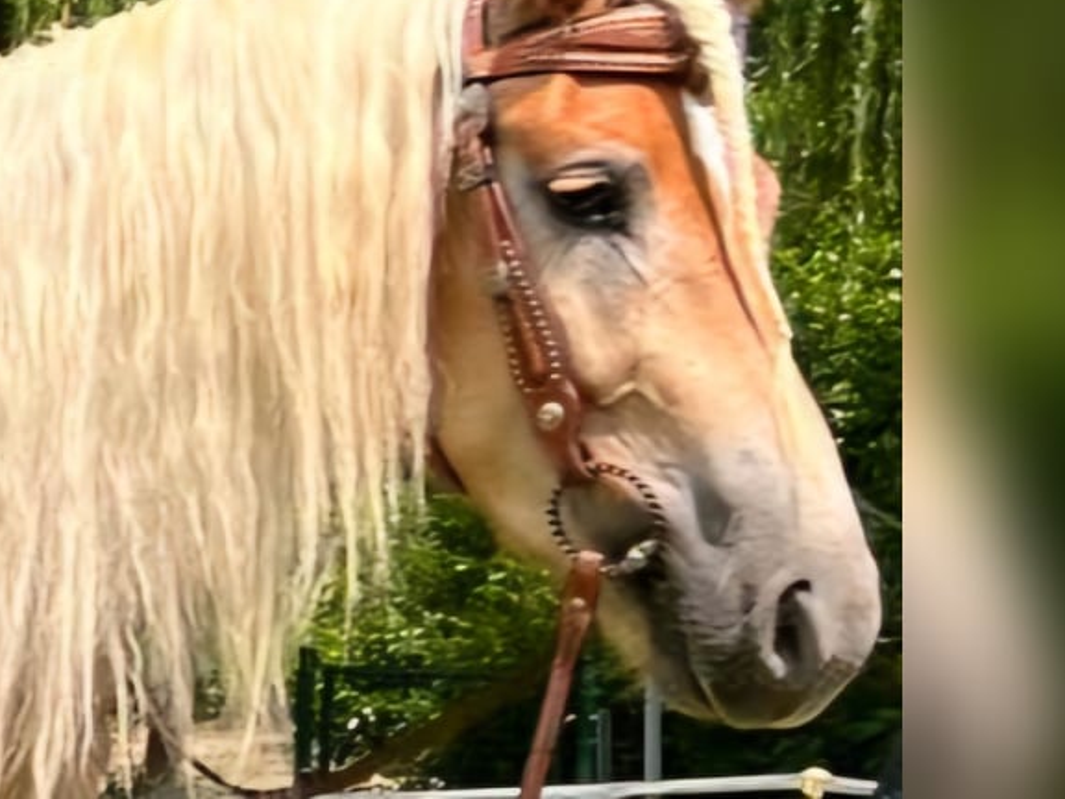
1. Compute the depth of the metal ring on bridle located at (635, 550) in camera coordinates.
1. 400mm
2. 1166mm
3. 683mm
2
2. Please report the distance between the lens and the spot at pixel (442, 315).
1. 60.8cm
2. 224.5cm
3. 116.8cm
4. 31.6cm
3
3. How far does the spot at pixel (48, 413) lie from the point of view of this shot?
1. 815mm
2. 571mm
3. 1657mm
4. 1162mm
4
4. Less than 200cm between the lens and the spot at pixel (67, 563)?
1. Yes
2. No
1
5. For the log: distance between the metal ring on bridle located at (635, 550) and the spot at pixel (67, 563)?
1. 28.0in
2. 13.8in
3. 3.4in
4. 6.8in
2
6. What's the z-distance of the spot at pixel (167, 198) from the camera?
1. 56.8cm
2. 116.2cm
2
